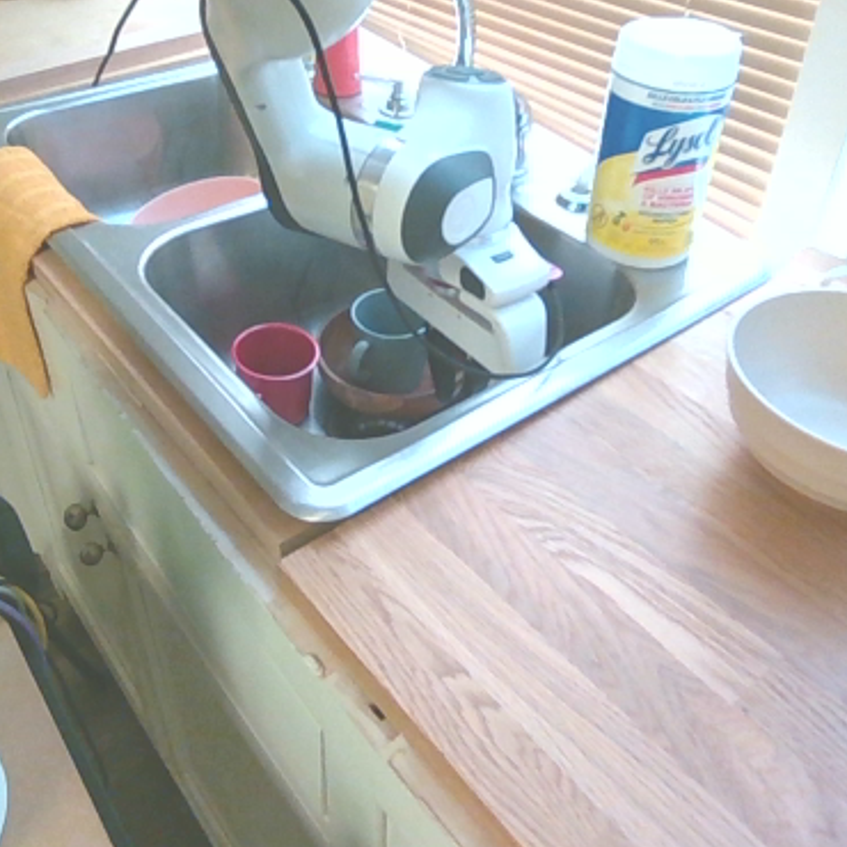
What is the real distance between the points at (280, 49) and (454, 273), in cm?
29.5
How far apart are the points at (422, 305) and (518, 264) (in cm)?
13.9
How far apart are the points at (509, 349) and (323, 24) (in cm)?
34.7
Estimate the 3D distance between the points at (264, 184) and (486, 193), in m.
0.174
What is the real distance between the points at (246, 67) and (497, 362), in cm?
34.0
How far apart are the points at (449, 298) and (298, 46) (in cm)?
35.5
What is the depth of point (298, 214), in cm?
71.1
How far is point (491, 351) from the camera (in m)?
0.784
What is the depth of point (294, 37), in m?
0.508
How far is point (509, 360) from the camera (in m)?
0.759
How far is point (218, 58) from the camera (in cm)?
60.5
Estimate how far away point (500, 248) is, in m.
0.761
